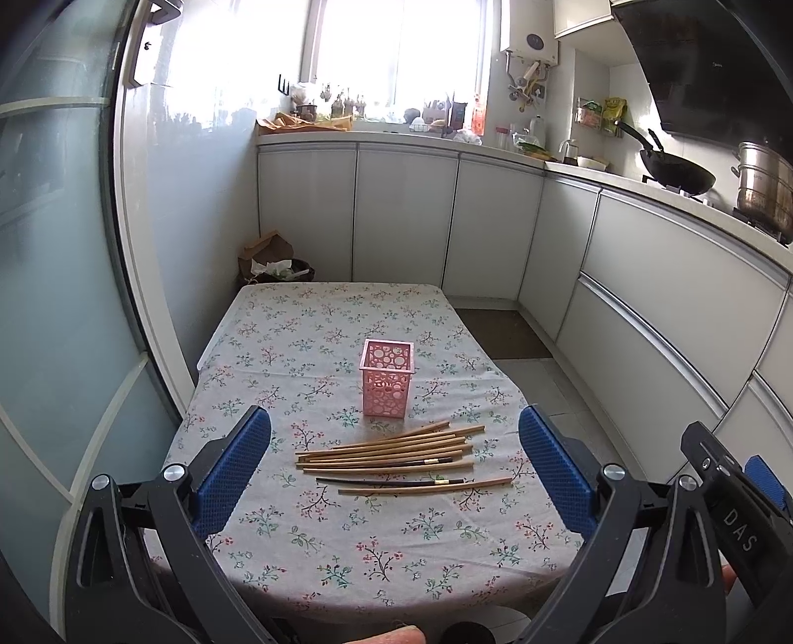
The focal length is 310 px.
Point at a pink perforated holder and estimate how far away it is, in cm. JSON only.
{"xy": [387, 378], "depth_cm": 43.7}
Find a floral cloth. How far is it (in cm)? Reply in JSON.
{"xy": [317, 540], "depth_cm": 28.6}
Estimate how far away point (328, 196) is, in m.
1.113
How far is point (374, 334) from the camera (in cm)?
68.3
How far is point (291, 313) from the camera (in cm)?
71.8
